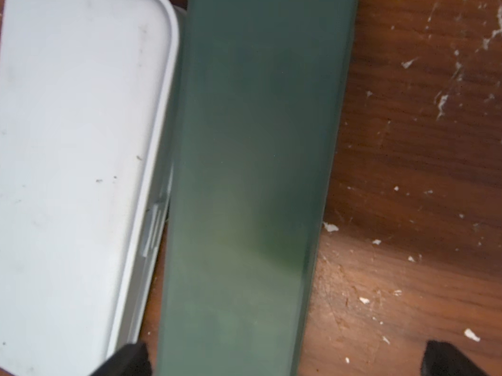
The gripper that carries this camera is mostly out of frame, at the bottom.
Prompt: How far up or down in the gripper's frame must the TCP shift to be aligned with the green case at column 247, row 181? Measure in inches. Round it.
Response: up: 1 in

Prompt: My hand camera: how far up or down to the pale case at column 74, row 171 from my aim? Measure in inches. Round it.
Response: up: 1 in

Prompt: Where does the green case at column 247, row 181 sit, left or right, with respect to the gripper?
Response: left

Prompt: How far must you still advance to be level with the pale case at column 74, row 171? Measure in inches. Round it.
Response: 3 in

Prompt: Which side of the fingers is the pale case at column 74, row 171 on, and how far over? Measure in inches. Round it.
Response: left: 4 in

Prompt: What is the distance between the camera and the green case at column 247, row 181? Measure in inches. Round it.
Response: 5 in

